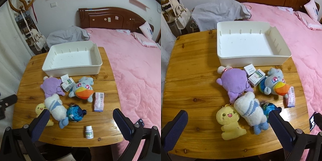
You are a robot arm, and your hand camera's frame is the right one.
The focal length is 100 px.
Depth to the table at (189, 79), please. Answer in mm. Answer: Maybe 330 mm.
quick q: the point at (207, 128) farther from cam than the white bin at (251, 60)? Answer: No
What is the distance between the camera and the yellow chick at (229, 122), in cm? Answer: It's about 25.6 cm away.
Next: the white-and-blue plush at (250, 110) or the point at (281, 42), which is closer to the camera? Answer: The white-and-blue plush at (250, 110), it seems.
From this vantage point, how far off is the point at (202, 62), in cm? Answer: 36.5 cm.
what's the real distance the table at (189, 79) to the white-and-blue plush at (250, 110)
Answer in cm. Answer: About 25.0 cm.
